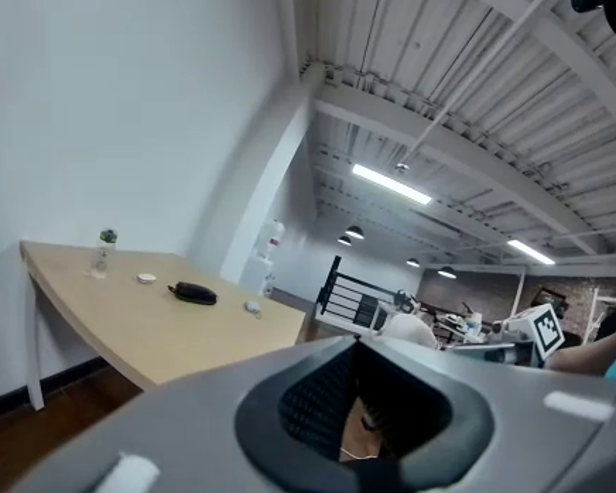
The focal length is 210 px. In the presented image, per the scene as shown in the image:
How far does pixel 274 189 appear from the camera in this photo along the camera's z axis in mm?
2027

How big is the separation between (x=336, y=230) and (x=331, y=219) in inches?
12.44

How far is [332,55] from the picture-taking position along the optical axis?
152.5 cm

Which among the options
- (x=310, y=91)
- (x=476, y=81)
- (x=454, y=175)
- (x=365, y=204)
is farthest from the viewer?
(x=365, y=204)

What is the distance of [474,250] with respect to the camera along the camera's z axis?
12.644ft

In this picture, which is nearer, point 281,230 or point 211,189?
point 211,189

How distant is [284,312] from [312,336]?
204.1cm

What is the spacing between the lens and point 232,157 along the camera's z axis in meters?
1.515

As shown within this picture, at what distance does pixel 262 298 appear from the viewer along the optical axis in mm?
1205

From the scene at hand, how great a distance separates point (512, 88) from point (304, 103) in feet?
5.813

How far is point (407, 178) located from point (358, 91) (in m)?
1.729

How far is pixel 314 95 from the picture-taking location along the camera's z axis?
5.865ft

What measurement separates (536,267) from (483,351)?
528.5cm

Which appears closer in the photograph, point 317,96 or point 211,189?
point 211,189

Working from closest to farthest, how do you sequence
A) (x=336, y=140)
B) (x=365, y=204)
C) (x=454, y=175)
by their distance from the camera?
(x=454, y=175) → (x=336, y=140) → (x=365, y=204)

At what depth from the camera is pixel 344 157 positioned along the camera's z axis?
3334 millimetres

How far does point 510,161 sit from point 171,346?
9.806 ft

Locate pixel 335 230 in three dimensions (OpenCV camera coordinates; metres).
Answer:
(0.660, -0.376, 5.114)

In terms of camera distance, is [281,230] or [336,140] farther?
[336,140]

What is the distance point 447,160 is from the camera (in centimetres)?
175.1

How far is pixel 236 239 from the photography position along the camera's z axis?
1.652 meters

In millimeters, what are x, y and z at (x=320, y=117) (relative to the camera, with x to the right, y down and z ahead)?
(112, -1716, 2579)

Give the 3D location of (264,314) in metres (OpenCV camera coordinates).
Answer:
(-0.204, 0.314, 0.984)
